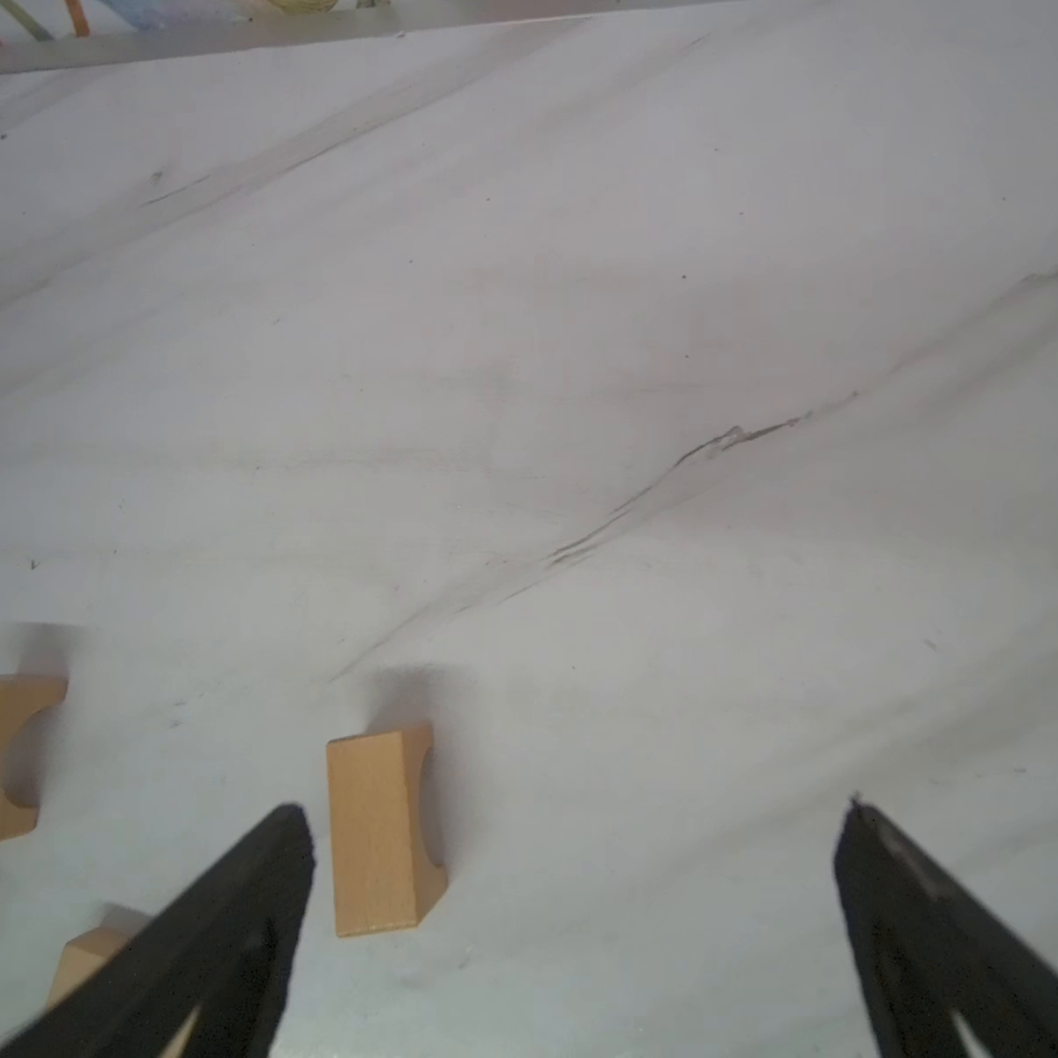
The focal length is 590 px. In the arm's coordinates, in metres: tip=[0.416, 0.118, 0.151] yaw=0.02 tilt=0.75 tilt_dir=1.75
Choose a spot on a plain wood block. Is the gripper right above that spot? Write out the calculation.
Plain wood block: at (388, 879)
Spot straight below the gripper: (618, 744)
Gap right in the picture ≈ -0.078 m
Gap up in the picture ≈ -0.038 m
Picture right, in the arm's axes = (cos(yaw), sin(yaw)) = (cos(0.02), sin(0.02)) = (1.000, 0.020)
Picture up, in the arm's axes = (-sin(yaw), cos(yaw)) = (-0.020, 1.000)
Move = gap right × picture right + gap up × picture up = -0.078 × (1.000, 0.020) + (-0.038) × (-0.020, 1.000) = (-0.077, -0.040) m
Goal = tip + move = (0.416, 0.118) + (-0.077, -0.040) = (0.339, 0.078) m
Distance to move = √((-0.077)² + (-0.040)²) = 0.087 m
Lined up (within 0.02 m)? 0.087 ≥ 0.02, so no
